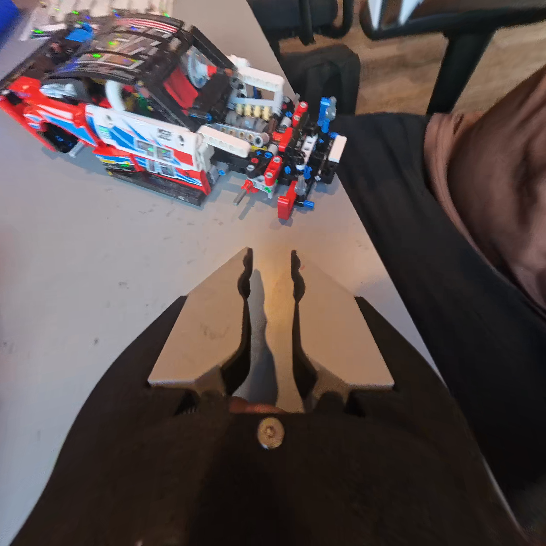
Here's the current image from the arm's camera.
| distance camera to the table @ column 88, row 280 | 0.175 meters. |
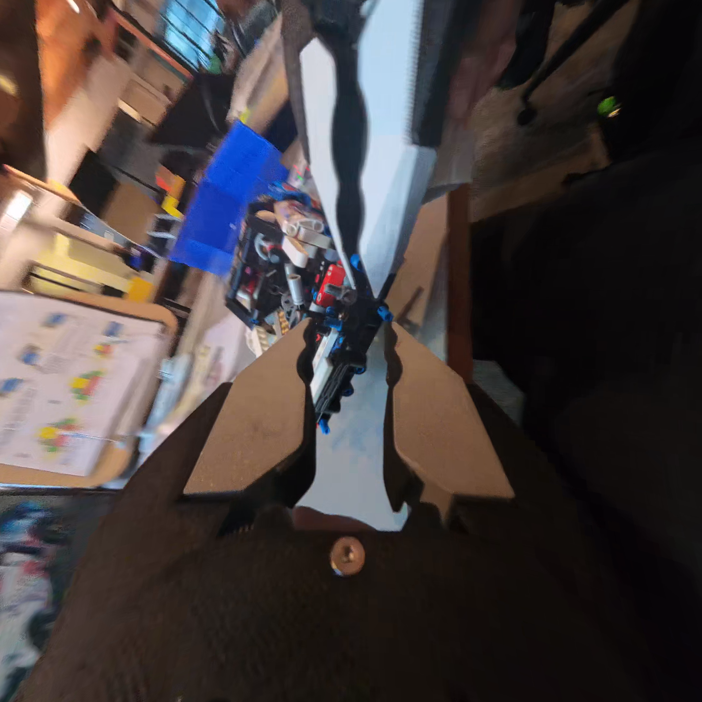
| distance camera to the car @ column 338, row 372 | 0.145 meters. |
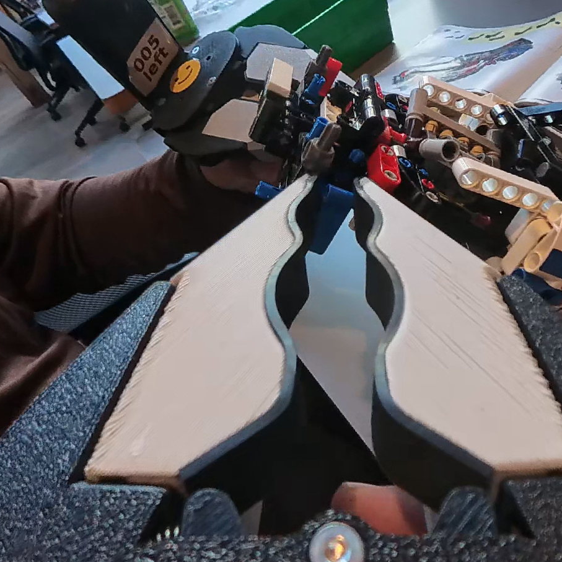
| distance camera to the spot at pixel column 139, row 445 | 0.071 meters. |
